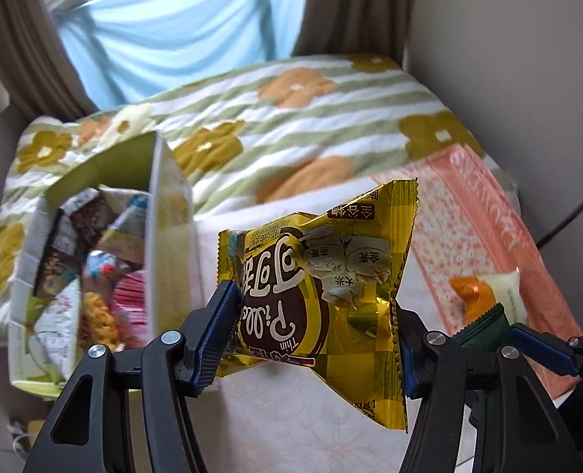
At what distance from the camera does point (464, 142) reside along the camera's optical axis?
0.66m

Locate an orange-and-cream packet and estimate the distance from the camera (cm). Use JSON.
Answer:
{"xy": [489, 295], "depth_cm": 22.9}

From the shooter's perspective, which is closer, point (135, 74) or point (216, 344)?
point (216, 344)

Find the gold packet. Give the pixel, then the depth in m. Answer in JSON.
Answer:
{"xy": [322, 282], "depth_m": 0.091}

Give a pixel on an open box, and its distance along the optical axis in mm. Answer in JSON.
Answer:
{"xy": [160, 230], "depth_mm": 239}

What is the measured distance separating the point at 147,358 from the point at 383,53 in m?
1.44

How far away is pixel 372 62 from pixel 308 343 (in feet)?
4.17

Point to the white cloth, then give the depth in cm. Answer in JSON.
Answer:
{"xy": [304, 421], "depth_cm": 22.7}

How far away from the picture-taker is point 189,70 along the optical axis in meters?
1.09

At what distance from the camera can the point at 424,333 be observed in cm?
7.9

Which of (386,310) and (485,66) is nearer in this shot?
(386,310)

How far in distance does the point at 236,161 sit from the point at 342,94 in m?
0.48

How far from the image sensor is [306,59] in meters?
1.03

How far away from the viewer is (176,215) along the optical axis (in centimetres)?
29.9

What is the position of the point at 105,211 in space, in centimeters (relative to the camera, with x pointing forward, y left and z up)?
(30.2, 25.5, 2.9)

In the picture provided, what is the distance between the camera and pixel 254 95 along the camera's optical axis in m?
0.91

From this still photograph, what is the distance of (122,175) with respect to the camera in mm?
341

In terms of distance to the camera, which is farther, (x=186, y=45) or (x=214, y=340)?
(x=186, y=45)

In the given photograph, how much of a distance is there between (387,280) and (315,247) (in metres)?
0.03

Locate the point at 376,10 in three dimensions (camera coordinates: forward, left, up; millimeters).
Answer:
(853, -375, 1026)

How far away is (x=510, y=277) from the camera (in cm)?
23.8
